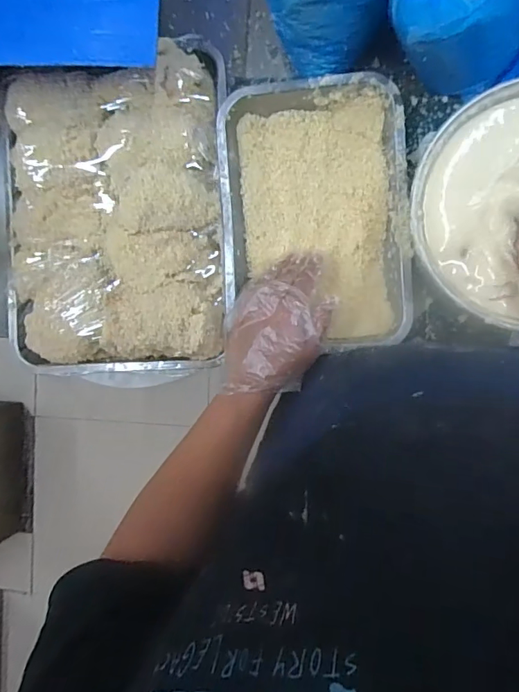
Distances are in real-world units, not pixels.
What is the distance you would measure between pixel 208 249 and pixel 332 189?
0.17m

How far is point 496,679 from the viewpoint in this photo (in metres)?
0.28

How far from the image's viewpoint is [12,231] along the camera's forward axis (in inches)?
22.54

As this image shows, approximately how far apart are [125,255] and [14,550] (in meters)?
1.46

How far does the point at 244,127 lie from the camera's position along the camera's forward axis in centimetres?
55.9

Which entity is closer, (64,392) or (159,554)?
(159,554)

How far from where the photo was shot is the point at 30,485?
156.1 cm

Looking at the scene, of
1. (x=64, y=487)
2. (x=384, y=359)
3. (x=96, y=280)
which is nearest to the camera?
(x=384, y=359)

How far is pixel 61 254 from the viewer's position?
0.56 m

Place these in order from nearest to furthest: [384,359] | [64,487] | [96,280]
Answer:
1. [384,359]
2. [96,280]
3. [64,487]

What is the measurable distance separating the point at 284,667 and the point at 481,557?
0.521ft

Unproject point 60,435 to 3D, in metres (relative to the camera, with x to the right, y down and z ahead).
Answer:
(-0.641, 0.287, 1.550)

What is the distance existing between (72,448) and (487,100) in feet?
4.73

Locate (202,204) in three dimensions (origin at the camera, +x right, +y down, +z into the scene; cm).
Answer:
(-6.3, -15.8, 52.6)

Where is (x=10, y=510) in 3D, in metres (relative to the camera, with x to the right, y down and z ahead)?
(-0.790, 0.521, 1.538)

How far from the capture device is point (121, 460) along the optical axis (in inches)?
62.86

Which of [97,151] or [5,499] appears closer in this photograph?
[97,151]

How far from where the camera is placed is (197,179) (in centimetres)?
52.6

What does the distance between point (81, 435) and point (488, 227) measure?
53.41 inches

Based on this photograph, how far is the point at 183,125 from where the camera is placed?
533mm

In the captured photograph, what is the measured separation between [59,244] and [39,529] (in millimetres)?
1312

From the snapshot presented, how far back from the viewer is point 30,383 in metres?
1.53

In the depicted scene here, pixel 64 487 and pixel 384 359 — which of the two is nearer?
pixel 384 359
